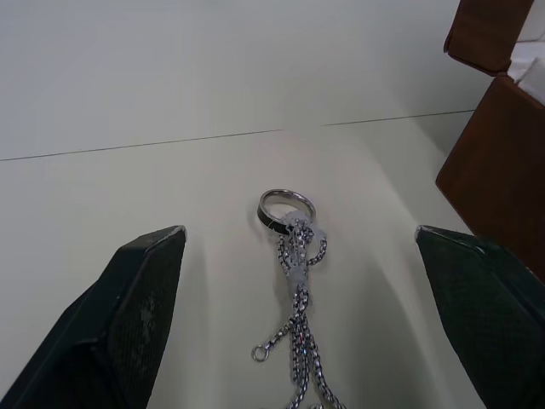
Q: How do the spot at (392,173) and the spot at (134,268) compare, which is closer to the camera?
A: The spot at (134,268)
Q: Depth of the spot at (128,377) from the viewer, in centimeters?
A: 6.1 cm
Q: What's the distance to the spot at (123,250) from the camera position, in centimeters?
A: 7.4 cm
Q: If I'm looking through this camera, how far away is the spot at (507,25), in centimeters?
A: 11.3 cm
